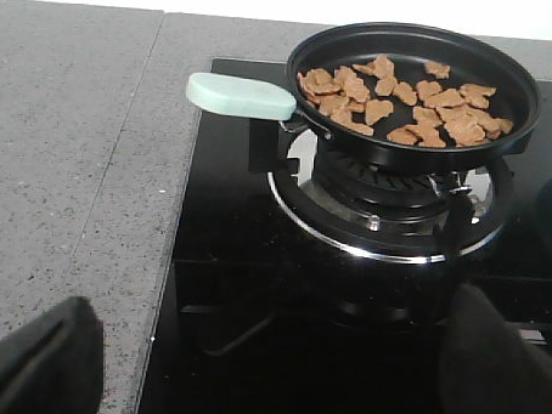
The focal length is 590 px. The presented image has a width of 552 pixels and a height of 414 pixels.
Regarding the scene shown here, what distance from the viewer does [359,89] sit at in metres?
0.403

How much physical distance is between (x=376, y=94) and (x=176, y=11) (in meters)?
0.330

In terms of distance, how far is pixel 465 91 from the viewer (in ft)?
1.350

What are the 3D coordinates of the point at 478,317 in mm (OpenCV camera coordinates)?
(35, 19, 103)

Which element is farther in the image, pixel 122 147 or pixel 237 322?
pixel 122 147

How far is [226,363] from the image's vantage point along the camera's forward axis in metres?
0.322

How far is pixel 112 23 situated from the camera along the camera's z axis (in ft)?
2.042

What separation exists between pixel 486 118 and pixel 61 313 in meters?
0.340

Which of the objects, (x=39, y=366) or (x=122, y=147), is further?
(x=122, y=147)

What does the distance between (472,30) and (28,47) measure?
461mm

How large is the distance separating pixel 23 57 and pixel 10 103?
0.078 metres

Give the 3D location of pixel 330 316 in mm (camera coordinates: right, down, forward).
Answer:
(32, 64, 349)

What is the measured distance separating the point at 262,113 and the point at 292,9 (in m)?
0.368

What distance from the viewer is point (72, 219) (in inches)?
15.96

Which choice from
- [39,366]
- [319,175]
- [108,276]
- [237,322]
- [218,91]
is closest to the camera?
[39,366]

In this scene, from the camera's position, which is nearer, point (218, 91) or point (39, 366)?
point (39, 366)

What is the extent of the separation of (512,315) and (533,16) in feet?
1.379

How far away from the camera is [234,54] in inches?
23.26

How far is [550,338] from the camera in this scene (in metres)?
0.346

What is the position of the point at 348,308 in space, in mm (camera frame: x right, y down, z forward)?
(43, 61, 353)

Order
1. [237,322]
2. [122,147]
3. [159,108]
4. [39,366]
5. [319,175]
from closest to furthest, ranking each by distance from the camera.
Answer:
[39,366] → [237,322] → [319,175] → [122,147] → [159,108]

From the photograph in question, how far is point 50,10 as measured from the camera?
0.634 m

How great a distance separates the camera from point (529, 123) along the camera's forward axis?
0.354 metres
